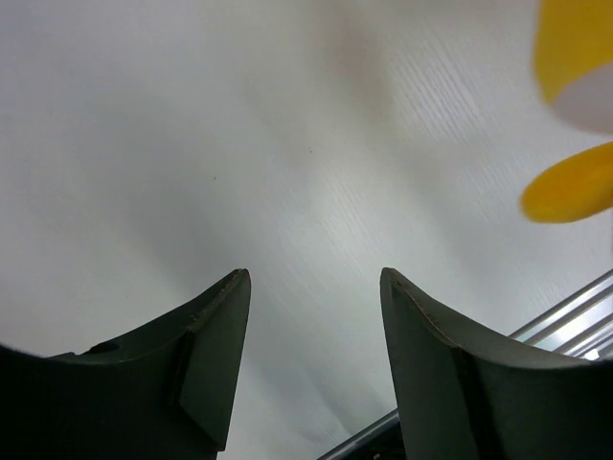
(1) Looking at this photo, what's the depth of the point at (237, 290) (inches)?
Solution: 4.9in.
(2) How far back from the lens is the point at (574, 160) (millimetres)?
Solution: 347mm.
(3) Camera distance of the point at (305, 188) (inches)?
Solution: 13.1in.
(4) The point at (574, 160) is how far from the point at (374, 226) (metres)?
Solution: 0.198m.
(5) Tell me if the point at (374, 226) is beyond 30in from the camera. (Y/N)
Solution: N.
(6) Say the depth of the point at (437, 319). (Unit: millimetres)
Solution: 92mm.
